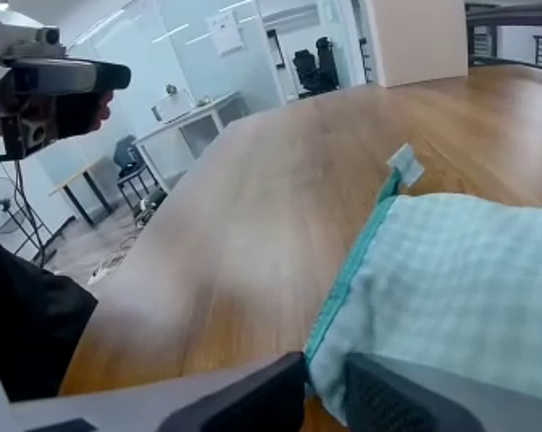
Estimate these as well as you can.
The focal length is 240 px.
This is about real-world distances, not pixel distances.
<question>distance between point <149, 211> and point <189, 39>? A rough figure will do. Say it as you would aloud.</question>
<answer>Two hundred five centimetres.</answer>
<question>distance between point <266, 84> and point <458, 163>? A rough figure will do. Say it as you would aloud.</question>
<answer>Three hundred fourteen centimetres.</answer>
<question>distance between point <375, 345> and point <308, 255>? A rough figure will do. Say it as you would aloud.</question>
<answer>Eight centimetres.</answer>
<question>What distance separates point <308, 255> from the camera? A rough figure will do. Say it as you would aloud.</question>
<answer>Seventeen centimetres.</answer>
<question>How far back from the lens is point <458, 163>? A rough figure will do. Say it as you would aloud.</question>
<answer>Eighteen centimetres.</answer>
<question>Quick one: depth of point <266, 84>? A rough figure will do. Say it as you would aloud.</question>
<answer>Two hundred eighty-nine centimetres.</answer>
